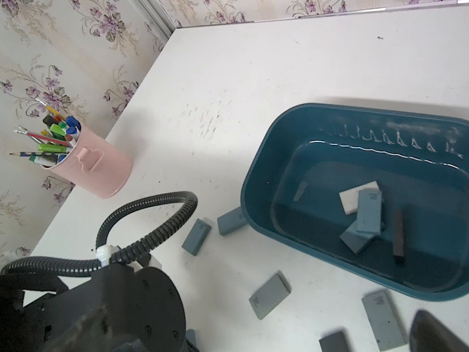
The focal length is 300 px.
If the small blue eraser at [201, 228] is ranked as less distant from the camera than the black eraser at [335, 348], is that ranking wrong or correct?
Wrong.
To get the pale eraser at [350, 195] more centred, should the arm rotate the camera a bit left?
No.
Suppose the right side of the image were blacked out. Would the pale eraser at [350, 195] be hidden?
Yes.
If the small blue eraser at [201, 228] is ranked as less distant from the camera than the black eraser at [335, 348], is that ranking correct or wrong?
Wrong.
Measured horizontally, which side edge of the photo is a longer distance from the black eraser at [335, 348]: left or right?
Left.
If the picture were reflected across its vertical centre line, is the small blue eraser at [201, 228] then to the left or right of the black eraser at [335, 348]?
Right.
